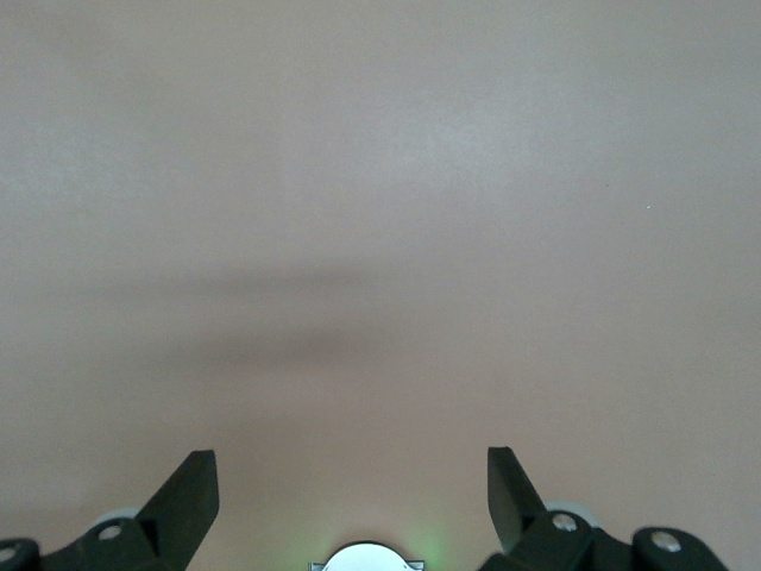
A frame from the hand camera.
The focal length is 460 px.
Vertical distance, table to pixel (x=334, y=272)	0 mm
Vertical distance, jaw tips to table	496 mm
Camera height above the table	643 mm
